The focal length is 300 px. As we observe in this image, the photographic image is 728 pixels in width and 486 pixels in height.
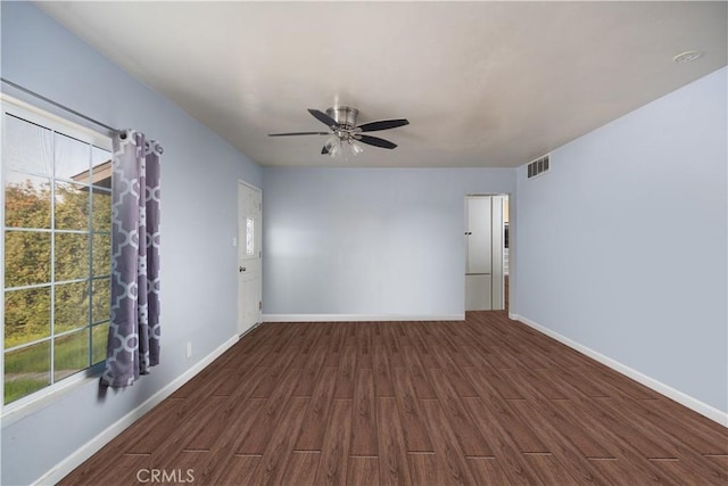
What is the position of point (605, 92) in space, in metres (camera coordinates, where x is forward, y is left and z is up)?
(2.54, -2.02, 1.26)

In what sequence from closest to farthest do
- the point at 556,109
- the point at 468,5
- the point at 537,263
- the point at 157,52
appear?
the point at 468,5 → the point at 157,52 → the point at 556,109 → the point at 537,263

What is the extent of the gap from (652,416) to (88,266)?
13.9 ft

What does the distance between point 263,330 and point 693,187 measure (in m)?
5.09

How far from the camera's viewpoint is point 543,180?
4.46 meters

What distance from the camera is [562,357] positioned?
11.5 ft

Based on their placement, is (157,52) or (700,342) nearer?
(157,52)

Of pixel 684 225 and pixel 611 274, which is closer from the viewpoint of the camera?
pixel 684 225

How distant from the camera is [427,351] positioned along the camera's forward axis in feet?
12.3

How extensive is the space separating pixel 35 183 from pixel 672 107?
15.1 feet

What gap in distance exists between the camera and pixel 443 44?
1.91 m

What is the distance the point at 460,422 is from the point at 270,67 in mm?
2936

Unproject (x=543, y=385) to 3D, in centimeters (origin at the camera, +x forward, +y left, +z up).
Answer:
(286, -169, -134)

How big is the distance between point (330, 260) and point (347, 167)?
161 cm

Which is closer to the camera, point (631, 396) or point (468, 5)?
point (468, 5)

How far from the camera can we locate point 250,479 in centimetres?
174

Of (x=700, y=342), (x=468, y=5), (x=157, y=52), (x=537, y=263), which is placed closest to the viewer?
(x=468, y=5)

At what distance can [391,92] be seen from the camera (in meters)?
2.52

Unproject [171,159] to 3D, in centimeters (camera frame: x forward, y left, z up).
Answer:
(274, 174, 75)

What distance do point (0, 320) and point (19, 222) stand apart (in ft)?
1.64

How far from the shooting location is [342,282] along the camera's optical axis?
5.24 m

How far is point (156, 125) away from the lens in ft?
8.41

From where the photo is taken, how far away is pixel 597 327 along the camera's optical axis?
3396 millimetres
